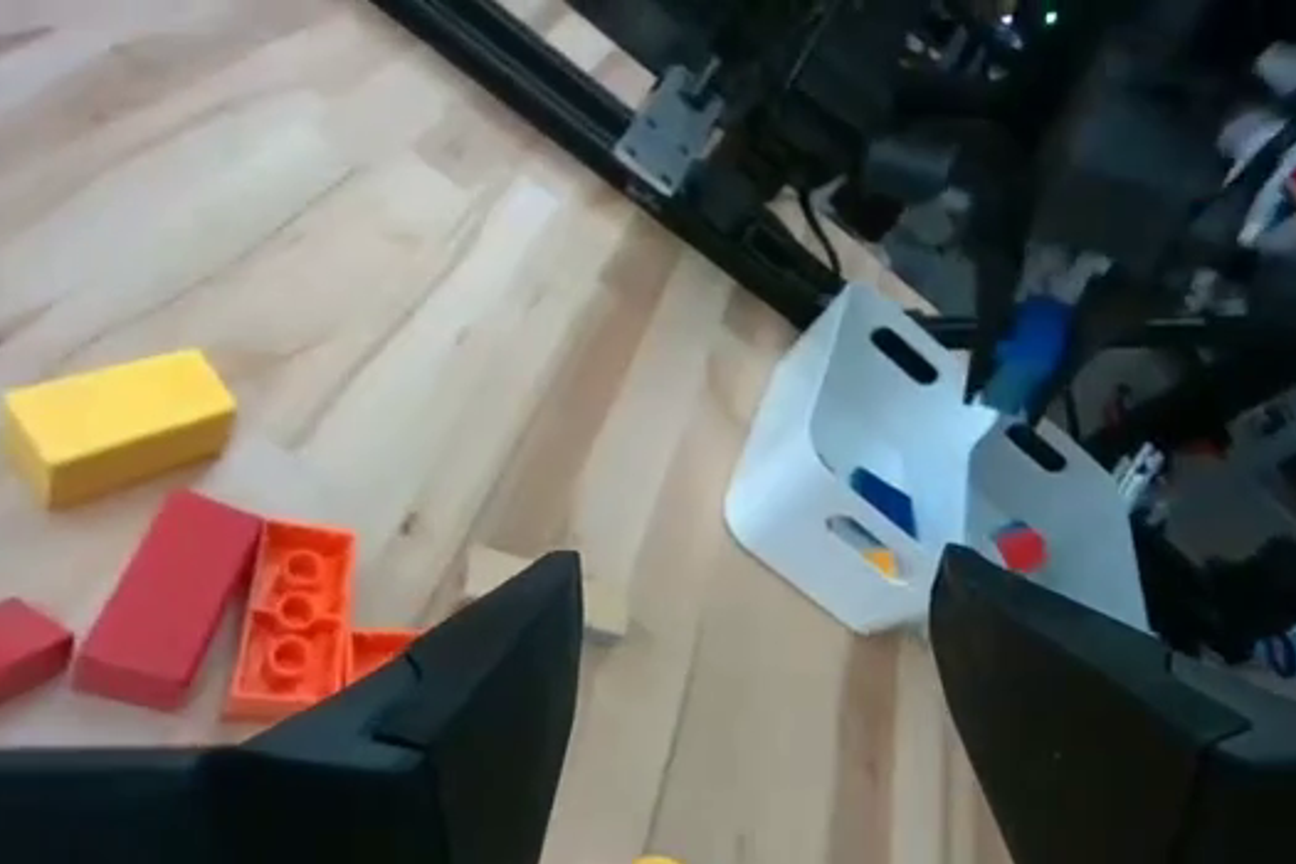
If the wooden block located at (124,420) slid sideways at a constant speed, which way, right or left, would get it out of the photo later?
Right.

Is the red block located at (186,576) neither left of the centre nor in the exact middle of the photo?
No.

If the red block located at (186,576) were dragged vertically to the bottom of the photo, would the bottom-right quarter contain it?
No.

